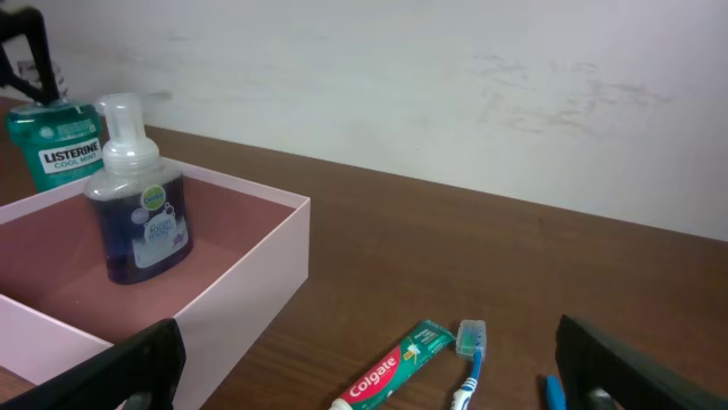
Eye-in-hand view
- Give me the range from the camera to the spot at (324, 227). (in mm) Return JSON.
- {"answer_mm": 472}
- Give me the range from the camera to the spot at (522, 119). (in mm) Return JSON.
- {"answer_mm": 548}
- Give me the range from the camera to the spot at (671, 208). (in mm) Return JSON.
- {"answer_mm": 545}
- Give me the range from the camera to the spot at (630, 125). (in mm) Return JSON.
- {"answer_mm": 513}
